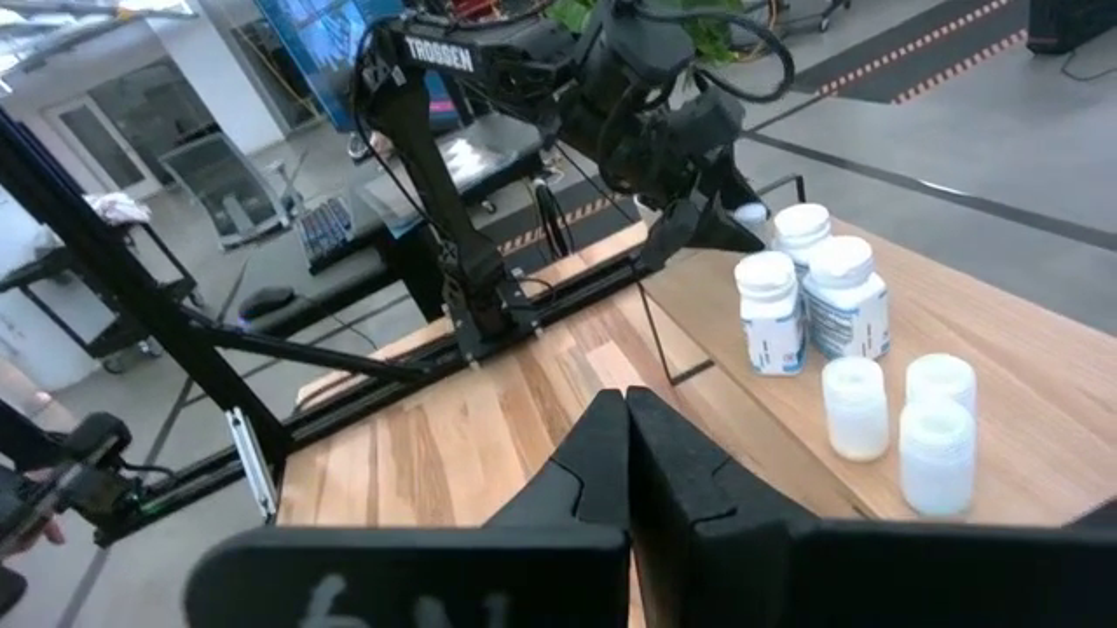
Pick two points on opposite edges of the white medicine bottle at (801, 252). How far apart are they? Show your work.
Actual span ~ 5.9 cm
Endpoints: (801, 204), (801, 279)
Span in pixels = 279 - 204 = 75 px
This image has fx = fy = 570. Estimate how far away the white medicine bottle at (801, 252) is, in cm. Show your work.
Depth = focal length * actual span / span in pixels = 570 * 5.9 / 75 = 44.8 cm
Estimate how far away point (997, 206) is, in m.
2.184
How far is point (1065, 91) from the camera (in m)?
2.691
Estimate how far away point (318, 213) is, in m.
1.575
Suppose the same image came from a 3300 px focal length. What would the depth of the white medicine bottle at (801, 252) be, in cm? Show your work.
Depth = focal length * actual span / span in pixels = 3300 * 5.9 / 75 = 259.6 cm
